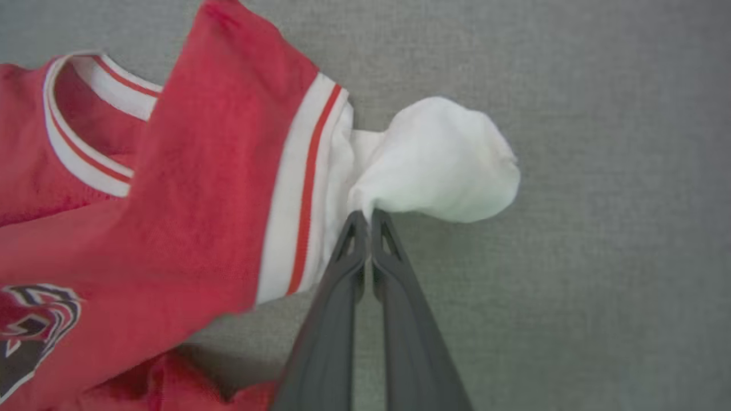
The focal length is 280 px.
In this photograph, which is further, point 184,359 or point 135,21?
point 135,21

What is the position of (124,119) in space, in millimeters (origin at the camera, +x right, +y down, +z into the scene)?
(-133, -46, 150)

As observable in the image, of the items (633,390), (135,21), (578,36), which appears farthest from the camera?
(135,21)

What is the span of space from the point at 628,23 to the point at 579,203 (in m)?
0.107

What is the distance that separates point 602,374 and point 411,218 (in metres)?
0.114

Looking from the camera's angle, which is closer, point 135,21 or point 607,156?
point 607,156

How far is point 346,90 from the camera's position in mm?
143

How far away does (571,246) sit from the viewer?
128 mm

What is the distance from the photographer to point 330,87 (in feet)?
0.463

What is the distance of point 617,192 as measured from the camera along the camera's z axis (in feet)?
0.425

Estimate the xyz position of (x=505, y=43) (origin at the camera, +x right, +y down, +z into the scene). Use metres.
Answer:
(0.074, -0.083, 0.143)

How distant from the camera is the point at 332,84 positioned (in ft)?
0.464

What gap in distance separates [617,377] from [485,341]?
0.064 meters

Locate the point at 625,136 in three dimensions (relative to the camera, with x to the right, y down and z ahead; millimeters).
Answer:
(130, -32, 133)

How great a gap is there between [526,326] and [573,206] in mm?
61

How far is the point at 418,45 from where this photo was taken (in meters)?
0.145

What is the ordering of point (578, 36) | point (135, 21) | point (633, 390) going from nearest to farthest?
point (633, 390) → point (578, 36) → point (135, 21)

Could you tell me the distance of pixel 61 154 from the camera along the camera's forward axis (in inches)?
5.58

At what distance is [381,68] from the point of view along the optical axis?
144 millimetres

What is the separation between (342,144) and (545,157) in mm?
99

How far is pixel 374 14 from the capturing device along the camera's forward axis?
0.150 m

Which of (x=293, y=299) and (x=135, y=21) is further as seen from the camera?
(x=135, y=21)

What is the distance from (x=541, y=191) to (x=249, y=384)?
168 millimetres
